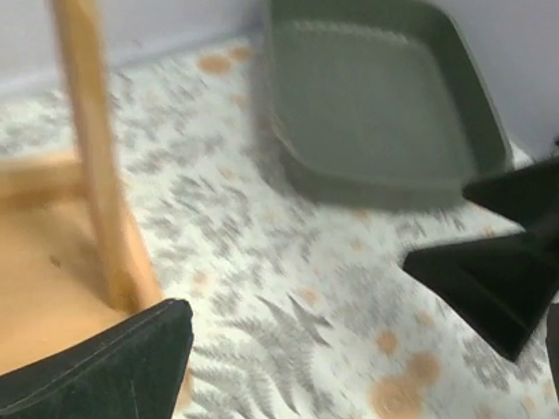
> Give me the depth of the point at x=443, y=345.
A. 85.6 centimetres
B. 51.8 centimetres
B
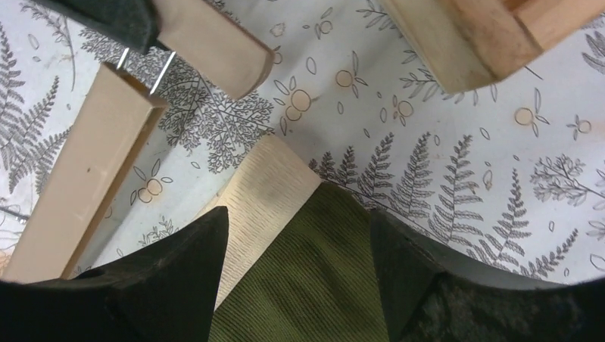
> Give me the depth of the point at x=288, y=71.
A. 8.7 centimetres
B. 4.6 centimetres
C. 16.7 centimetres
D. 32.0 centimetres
C
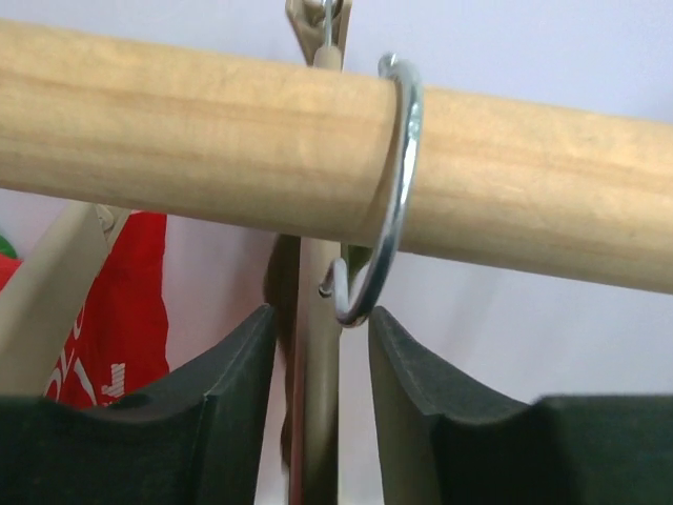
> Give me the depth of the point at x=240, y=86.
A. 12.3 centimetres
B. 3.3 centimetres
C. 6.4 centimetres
C
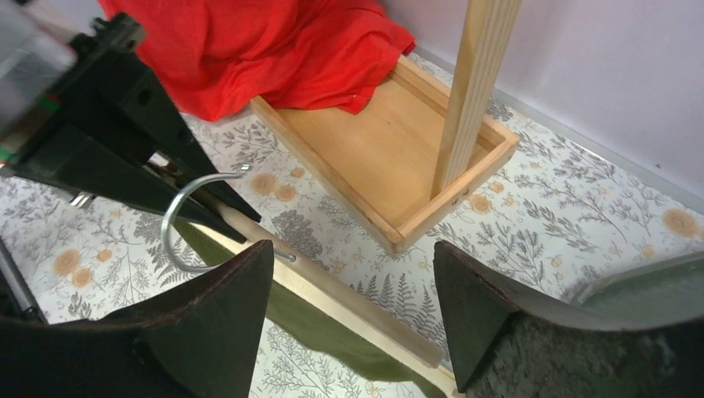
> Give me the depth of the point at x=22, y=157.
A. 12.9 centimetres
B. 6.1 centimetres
A
